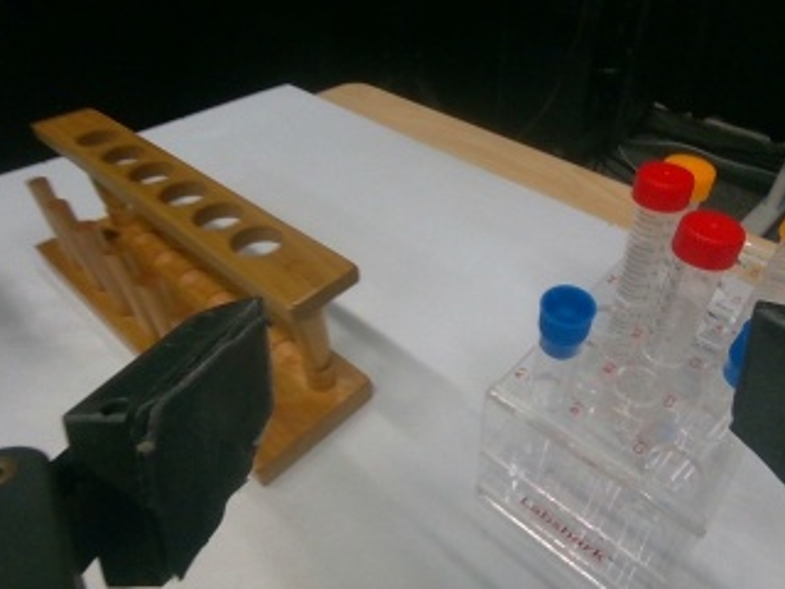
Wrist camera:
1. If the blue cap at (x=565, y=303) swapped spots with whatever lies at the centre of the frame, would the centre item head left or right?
right
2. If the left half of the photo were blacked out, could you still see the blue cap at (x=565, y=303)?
yes
